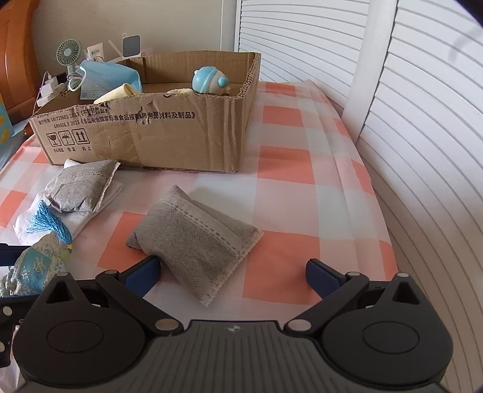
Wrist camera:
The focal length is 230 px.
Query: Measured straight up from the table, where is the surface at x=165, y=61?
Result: It's 2.3 inches up.
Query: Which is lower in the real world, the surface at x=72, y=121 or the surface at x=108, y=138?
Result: It's the surface at x=108, y=138.
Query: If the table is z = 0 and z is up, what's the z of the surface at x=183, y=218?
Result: Its height is 0.8 inches.
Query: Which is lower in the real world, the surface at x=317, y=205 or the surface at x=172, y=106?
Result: It's the surface at x=317, y=205.
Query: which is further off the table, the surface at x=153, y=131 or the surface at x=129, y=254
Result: It's the surface at x=153, y=131.
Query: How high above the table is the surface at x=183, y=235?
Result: It's 0.7 inches up.
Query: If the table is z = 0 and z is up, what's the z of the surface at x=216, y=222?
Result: It's 0.8 inches up.
